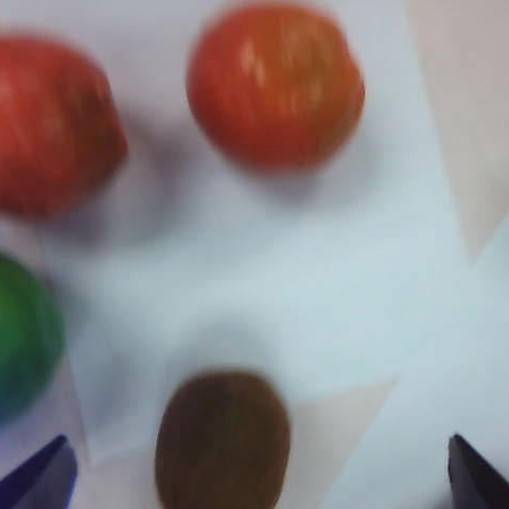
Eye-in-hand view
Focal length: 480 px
The gripper's remaining advance to be level with the dimpled orange-red orange at pixel (276, 89) is 13.1 centimetres.
